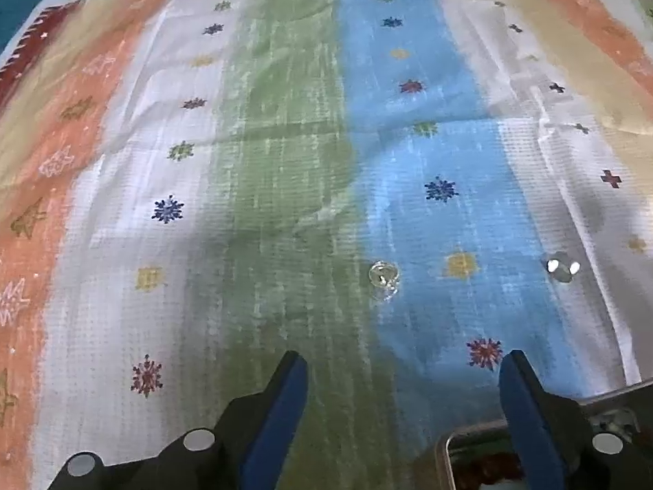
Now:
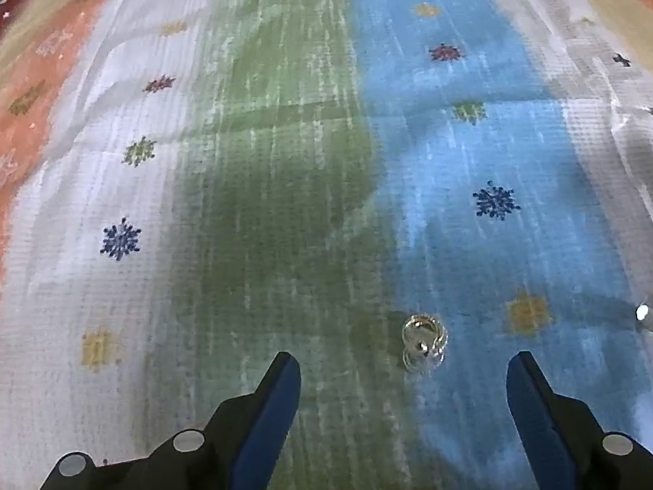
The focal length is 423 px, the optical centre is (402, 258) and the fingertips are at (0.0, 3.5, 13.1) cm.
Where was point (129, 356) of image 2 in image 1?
[173, 281]
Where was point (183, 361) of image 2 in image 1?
[214, 284]
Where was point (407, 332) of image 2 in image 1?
[373, 272]
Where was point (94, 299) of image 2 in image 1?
[146, 247]
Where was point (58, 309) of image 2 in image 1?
[115, 256]
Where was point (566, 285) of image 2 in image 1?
[491, 247]
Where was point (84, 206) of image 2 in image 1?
[138, 187]
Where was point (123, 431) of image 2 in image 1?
[165, 331]
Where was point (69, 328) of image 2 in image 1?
[125, 267]
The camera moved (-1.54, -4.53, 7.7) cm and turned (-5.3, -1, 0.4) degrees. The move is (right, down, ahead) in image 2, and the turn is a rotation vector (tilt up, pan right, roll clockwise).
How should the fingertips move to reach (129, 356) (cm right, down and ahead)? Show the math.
Match in image 1: (173, 281)
Lens distortion: too large to triangulate
Estimated depth ≈ 15.0 cm
Right of the camera ≈ -11.7 cm
Down from the camera ≈ 4.2 cm
Offset = (right, down, depth) − fingertips = (-11.7, 4.2, 15.0) − (0.0, 3.5, 13.1) = (-11.7, 0.7, 1.9) cm
Would the fingertips close on that exact spot? no
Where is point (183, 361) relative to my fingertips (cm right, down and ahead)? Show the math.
Match in image 1: (214, 284)
Lens distortion: too large to triangulate
Estimated depth ≈ 15.3 cm
Right of the camera ≈ -9.0 cm
Down from the camera ≈ 4.2 cm
Offset = (right, down, depth) − fingertips = (-9.0, 4.2, 15.3) − (0.0, 3.5, 13.1) = (-9.0, 0.7, 2.2) cm
Would the fingertips close on that exact spot? no
